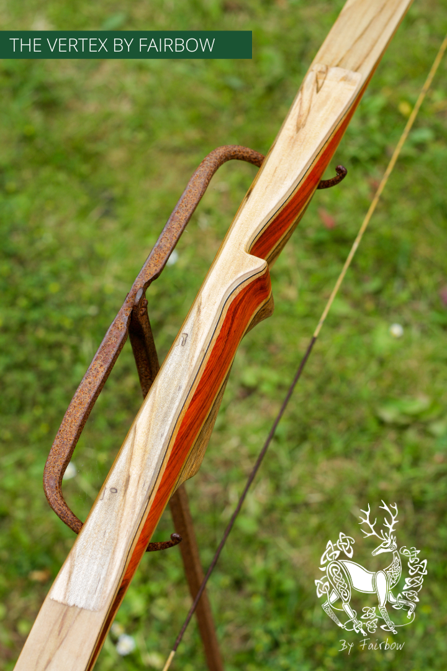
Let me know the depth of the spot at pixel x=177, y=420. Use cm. 46.7 centimetres
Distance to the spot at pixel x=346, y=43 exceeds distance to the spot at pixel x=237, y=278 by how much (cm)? 9.7 centimetres
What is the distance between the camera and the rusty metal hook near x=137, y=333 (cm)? 56.3 centimetres
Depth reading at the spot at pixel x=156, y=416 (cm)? 46.8 centimetres
